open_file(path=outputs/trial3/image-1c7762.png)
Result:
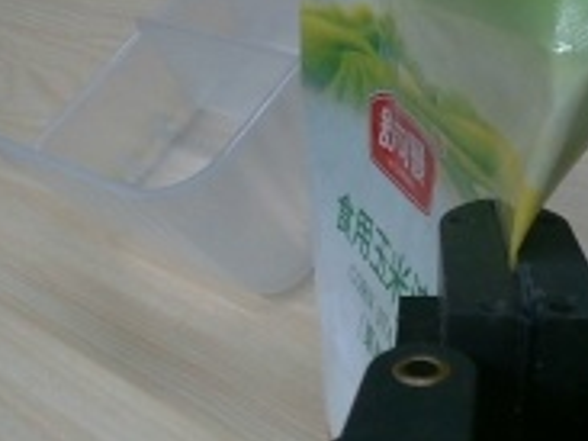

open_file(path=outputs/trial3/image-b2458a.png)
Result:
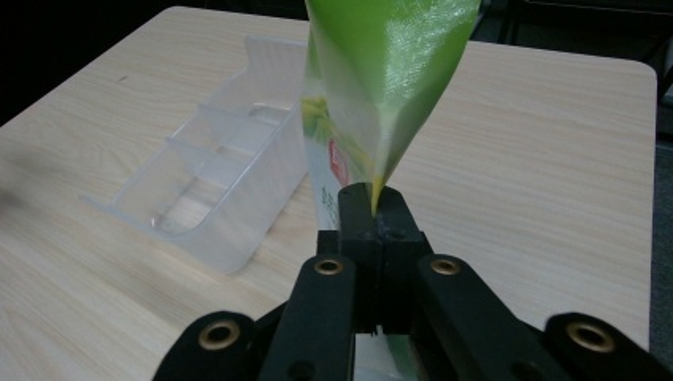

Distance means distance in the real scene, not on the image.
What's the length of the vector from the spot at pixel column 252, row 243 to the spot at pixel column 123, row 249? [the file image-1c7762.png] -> roughly 4.4 in
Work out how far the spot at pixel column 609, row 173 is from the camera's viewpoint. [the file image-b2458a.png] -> roughly 12.1 in
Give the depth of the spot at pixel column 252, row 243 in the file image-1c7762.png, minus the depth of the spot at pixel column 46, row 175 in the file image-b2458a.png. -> -6.6 in
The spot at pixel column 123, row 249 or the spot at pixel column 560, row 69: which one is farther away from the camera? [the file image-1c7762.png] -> the spot at pixel column 123, row 249
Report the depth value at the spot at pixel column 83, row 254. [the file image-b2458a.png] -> roughly 13.7 in
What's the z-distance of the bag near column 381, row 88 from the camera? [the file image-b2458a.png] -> roughly 3.5 in
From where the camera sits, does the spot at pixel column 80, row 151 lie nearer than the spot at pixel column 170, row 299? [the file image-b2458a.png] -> nope
